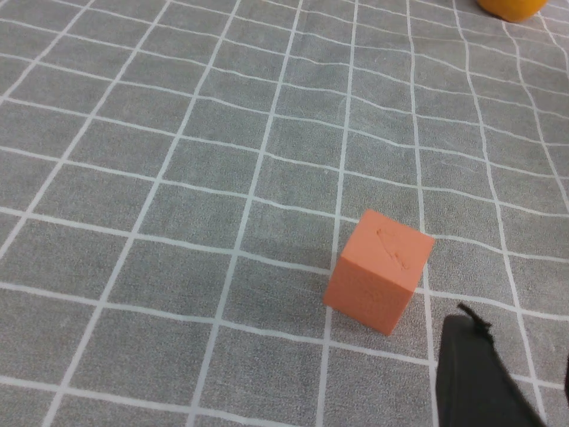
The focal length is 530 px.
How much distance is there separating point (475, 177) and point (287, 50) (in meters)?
0.166

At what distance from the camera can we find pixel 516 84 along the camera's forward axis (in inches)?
16.78

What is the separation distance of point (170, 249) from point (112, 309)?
0.127 ft

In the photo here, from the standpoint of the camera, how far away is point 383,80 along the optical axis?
0.396 meters

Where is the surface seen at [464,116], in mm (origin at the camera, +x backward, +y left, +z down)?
(-382, -130, -70)

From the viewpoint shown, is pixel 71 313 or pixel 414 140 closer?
pixel 71 313

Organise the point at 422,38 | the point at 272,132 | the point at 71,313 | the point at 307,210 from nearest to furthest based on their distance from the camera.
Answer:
1. the point at 71,313
2. the point at 307,210
3. the point at 272,132
4. the point at 422,38

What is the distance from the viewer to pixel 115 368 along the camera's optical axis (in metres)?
0.203

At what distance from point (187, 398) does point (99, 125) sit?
166 mm

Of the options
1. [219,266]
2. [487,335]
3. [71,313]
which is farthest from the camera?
[219,266]

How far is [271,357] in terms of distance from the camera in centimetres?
21.7

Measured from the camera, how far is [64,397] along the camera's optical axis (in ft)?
0.630

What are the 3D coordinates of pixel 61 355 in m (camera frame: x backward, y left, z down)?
(-0.203, 0.082, 0.052)

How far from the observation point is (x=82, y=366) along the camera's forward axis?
20.1cm

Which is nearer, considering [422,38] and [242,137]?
[242,137]

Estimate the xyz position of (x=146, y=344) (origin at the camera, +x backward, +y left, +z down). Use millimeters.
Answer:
(-211, 53, 51)

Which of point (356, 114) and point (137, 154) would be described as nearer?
point (137, 154)

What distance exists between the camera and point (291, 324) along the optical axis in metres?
0.230

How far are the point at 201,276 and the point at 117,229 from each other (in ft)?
0.148

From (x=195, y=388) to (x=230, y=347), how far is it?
0.021 metres

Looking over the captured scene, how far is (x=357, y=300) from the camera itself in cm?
22.7

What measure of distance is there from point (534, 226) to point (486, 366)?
24.6cm

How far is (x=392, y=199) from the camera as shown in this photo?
30.1 centimetres
